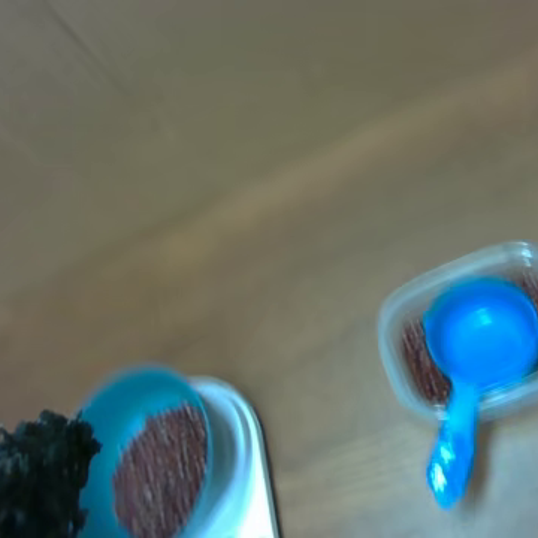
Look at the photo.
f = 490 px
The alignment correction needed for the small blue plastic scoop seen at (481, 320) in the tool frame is 5 inches to the right and 6 inches down.
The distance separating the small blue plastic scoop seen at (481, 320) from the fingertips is 13 inches.
